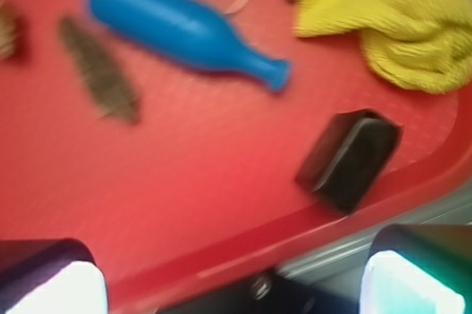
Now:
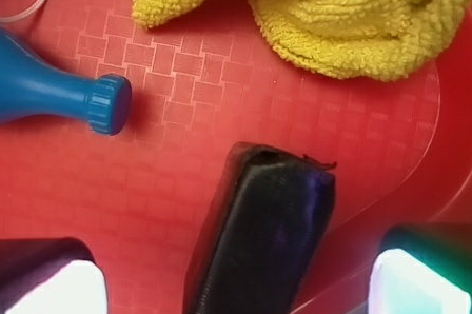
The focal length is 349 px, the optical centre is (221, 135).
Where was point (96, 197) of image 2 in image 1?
[246, 128]
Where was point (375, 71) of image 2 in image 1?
[428, 87]
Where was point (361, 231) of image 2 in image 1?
[398, 178]
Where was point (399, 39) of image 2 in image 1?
[444, 73]
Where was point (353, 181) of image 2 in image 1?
[397, 150]
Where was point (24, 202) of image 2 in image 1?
[201, 122]
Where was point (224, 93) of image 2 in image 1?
[335, 83]
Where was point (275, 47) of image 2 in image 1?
[371, 64]
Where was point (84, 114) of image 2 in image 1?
[270, 76]
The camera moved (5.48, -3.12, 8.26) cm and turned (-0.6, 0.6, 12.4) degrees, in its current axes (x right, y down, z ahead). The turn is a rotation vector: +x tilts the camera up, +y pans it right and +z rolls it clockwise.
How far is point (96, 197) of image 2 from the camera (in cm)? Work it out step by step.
In image 1: (246, 128)
Lens distortion: small
With the camera's turn undone = (246, 128) rotated by (0.6, -0.6, -12.4) degrees = (240, 120)
Shift in x = 240 - 96 = 144 px
Pixels from centre = 240 - 221 = 19 px
Depth = (focal length * move right - pixels from centre * move ahead) / shift = (349 * 5.48 - 19 * 8.26) / 144 = (1912.52 - 156.94) / 144 = 1755.58 / 144 = 12.2 cm
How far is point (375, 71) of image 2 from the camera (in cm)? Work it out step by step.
In image 1: (428, 87)
Lens distortion: too large to triangulate
Depth: about 9.0 cm
